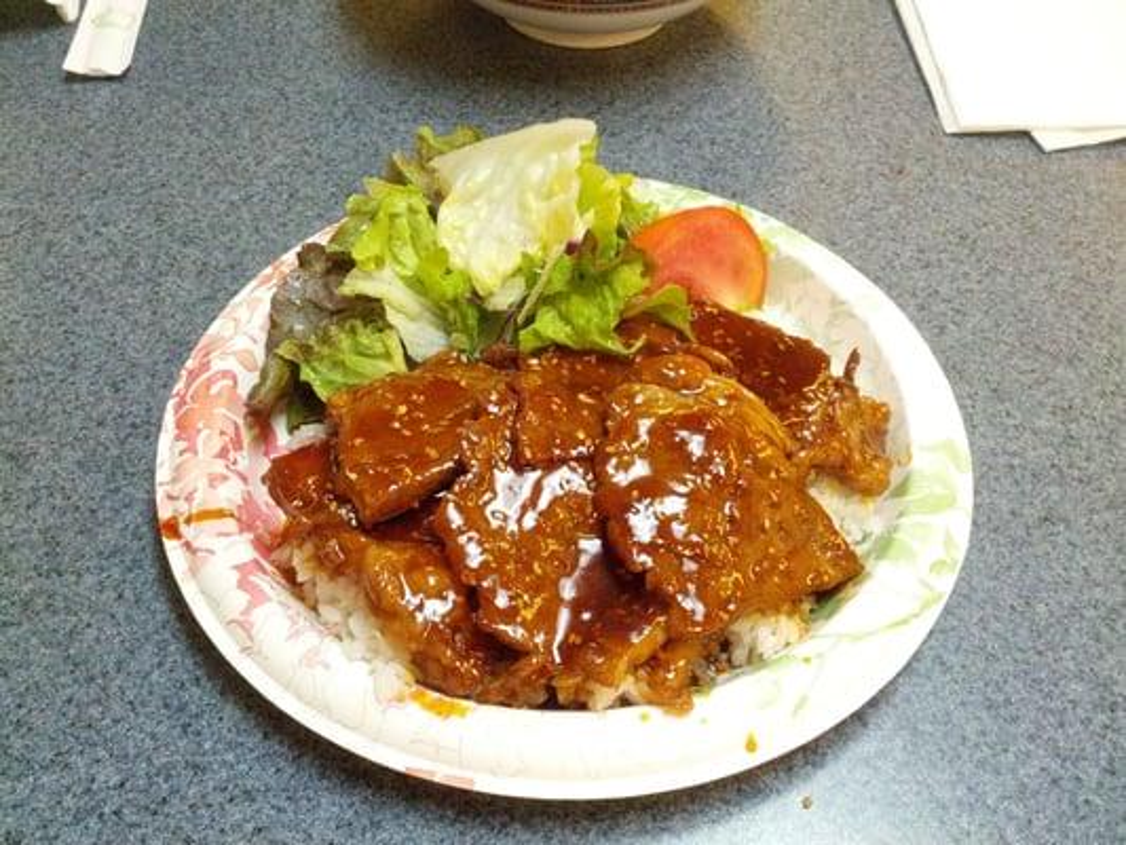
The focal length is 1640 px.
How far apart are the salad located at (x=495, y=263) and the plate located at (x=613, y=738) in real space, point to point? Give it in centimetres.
approx. 18.8 cm
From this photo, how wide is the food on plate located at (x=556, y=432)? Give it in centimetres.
approx. 19.5 cm
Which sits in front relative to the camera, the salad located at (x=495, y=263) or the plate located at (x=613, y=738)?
the plate
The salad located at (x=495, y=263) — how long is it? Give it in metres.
approx. 0.170 m
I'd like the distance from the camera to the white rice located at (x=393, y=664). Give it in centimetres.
approx. 49.6 cm
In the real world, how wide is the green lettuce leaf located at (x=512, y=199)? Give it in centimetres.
approx. 5.2 cm
